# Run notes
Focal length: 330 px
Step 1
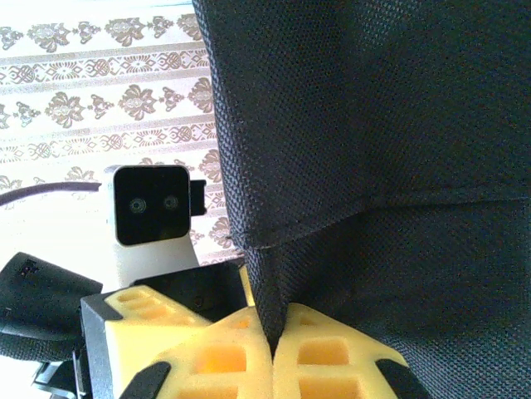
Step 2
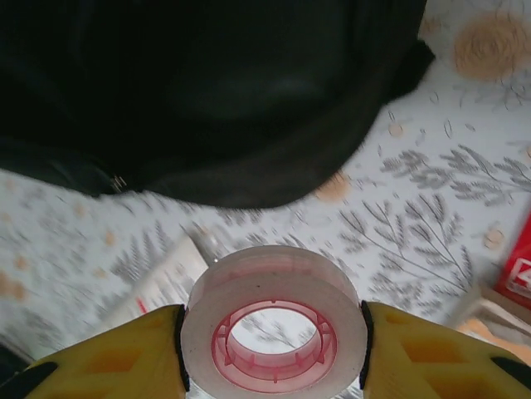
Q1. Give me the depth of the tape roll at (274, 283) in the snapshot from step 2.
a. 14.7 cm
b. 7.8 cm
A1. b.

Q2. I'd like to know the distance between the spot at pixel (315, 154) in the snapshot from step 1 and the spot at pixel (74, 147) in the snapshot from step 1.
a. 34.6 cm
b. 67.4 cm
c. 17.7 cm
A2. b.

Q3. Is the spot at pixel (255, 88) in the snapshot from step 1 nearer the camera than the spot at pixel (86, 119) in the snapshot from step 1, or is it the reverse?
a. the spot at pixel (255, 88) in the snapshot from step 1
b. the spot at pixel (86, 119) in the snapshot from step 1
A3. a.

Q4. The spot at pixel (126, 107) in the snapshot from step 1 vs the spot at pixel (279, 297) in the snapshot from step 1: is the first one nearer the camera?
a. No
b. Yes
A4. a.

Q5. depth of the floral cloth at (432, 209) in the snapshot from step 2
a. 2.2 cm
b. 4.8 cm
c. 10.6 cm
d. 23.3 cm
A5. d.

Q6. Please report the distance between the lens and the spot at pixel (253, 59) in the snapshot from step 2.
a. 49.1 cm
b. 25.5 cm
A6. b.

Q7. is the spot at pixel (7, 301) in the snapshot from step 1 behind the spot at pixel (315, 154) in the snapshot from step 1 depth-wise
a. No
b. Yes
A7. b.

